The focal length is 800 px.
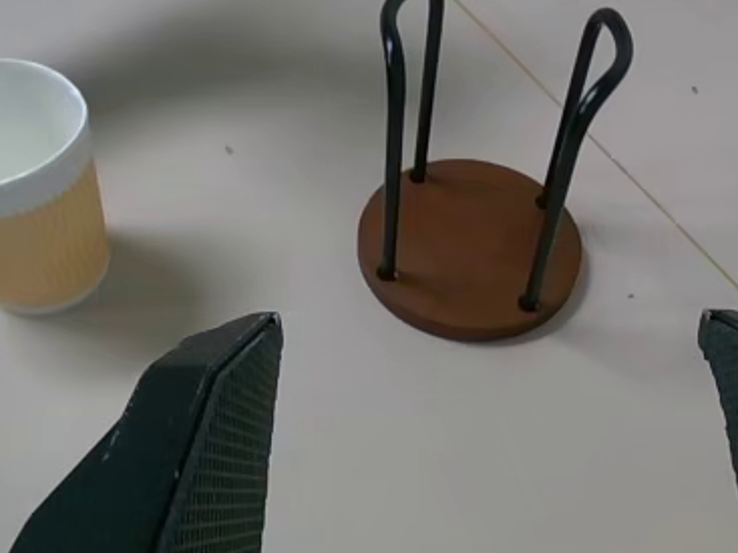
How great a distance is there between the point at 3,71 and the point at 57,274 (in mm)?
82

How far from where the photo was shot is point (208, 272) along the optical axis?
342 millimetres

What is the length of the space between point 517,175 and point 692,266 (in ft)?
0.297

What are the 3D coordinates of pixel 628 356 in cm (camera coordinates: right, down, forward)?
(10.7, 3.3, 32.3)

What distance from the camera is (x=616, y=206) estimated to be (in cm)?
37.5

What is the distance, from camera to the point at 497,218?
362mm

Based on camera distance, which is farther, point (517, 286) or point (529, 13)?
point (529, 13)

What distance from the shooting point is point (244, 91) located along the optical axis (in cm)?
42.1

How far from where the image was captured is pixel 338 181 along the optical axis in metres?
0.380

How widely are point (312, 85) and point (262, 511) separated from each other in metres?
0.358

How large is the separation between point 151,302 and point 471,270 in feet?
0.440

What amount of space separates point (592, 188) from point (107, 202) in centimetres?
22.7

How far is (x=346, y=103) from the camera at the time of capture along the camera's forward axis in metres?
0.418

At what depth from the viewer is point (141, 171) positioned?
37.8 centimetres

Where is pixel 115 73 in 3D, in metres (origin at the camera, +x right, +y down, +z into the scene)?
(-0.134, -0.108, 0.427)

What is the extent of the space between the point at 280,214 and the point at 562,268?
0.128 metres

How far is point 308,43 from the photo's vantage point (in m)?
0.452

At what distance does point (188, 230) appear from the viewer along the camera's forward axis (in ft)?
1.168

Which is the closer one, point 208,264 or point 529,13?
point 208,264

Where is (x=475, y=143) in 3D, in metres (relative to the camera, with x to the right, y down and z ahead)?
(0.055, -0.067, 0.401)
